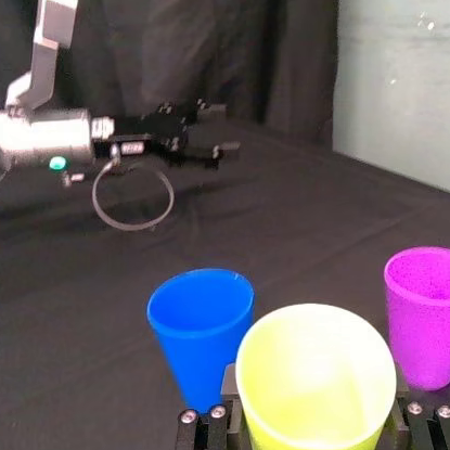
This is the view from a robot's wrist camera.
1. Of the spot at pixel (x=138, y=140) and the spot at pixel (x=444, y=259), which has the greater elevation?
the spot at pixel (x=138, y=140)
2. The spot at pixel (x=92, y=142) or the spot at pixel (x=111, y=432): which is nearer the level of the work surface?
the spot at pixel (x=111, y=432)
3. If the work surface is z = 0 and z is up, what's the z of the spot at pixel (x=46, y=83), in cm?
18.1 cm
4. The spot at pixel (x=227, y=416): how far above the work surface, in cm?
12.3 cm
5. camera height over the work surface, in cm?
24.1 cm
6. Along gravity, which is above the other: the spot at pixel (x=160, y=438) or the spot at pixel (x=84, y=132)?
the spot at pixel (x=84, y=132)
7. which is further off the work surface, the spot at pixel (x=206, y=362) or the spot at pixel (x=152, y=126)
the spot at pixel (x=152, y=126)
